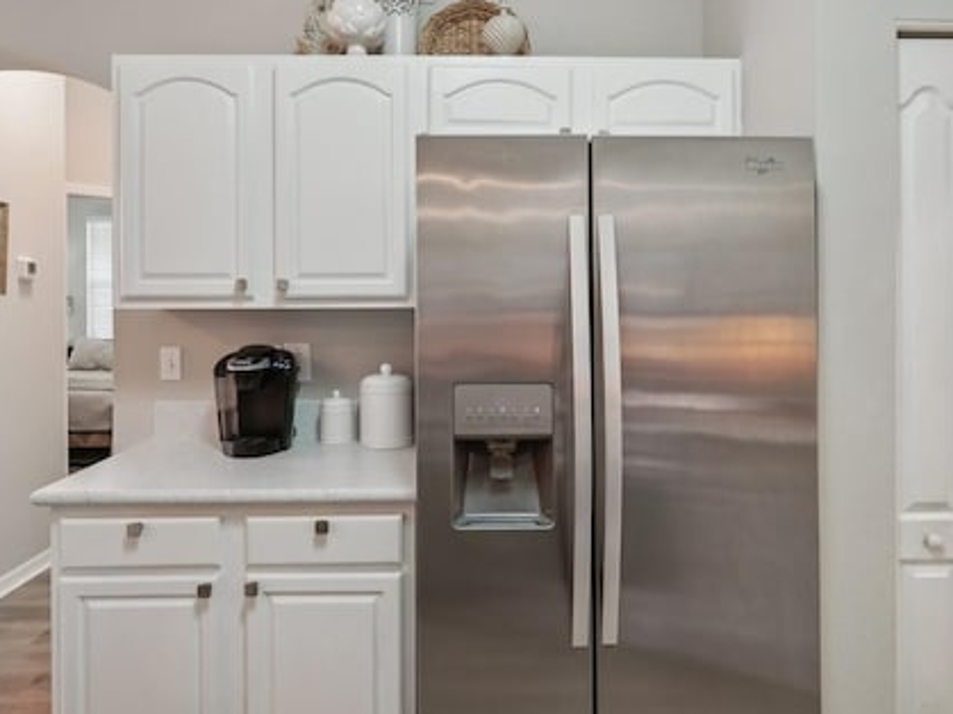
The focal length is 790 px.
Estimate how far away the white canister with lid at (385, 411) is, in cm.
255.1
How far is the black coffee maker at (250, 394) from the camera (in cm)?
243.4
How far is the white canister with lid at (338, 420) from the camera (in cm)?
262.5
